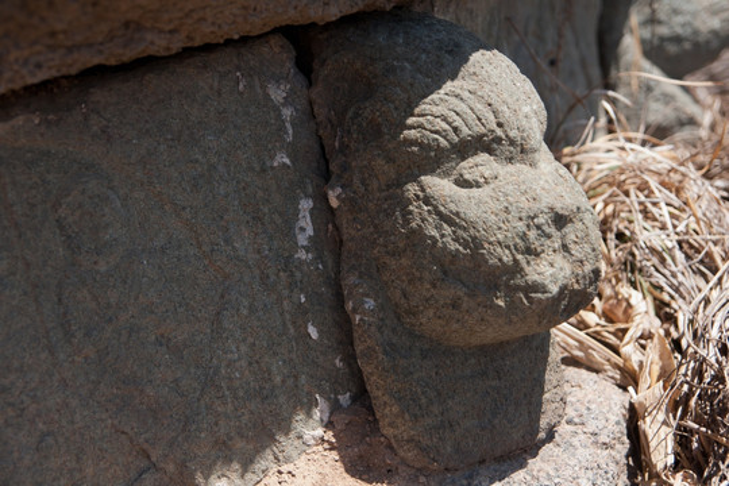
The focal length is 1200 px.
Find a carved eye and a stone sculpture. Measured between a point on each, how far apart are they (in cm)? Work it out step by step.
Carved eye: pixel (475, 172), depth ~ 96.6 cm
Stone sculpture: pixel (448, 235), depth ~ 94.9 cm
Gap across the image ~ 5.6 cm
Depth gap = 96.6 - 94.9 = 1.7 cm
Distance = sqrt(gap across the image**2 + depth gap**2) = sqrt(5.6**2 + 1.7**2) = 5.9 cm
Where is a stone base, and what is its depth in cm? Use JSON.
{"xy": [461, 396], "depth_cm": 99.4}
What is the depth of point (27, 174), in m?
0.90
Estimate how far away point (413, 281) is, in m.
0.96
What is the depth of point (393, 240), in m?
0.97
